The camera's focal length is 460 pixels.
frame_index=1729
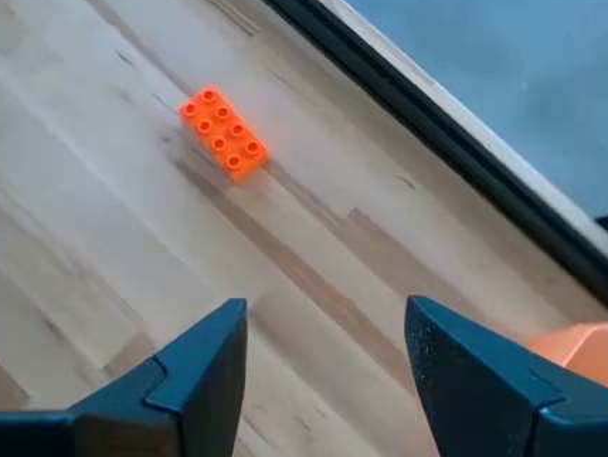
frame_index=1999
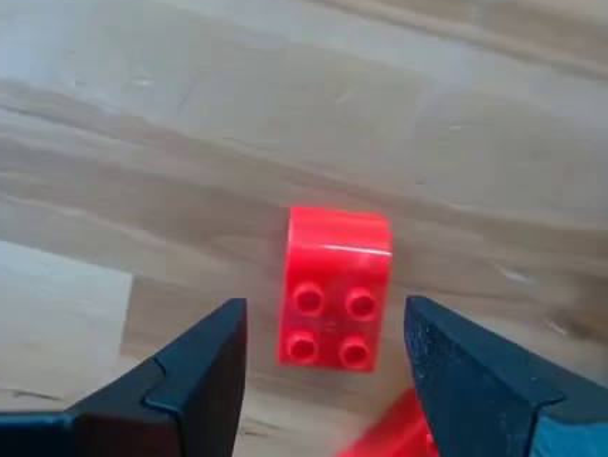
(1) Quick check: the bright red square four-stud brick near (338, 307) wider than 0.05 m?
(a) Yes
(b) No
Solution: b
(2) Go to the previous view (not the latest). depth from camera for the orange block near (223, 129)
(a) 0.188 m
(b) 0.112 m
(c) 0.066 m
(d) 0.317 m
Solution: d
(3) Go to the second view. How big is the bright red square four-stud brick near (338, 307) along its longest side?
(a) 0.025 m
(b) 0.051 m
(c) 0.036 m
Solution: b
